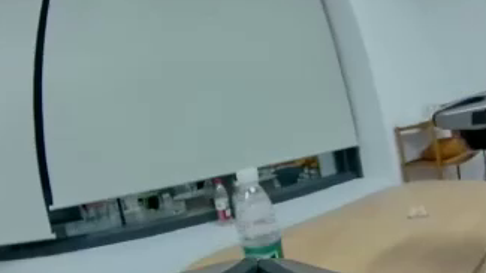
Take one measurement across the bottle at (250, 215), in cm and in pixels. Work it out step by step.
Physical size ≈ 5.8 cm
Endpoints: (235, 220), (274, 210)
Size in the image = √((274 − 235)² + (220 − 210)²) = 40 px
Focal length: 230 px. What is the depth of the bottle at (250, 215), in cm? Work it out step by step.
Depth = focal length × physical size ÷ size in the image = 230 × 5.8 ÷ 40 = 33.4 cm
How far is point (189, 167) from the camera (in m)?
1.04
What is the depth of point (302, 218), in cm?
96.8
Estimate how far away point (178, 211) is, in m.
1.08
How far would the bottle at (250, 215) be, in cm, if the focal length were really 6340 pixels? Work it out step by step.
Depth = focal length × physical size ÷ size in the image = 6340 × 5.8 ÷ 40 = 919.3 cm
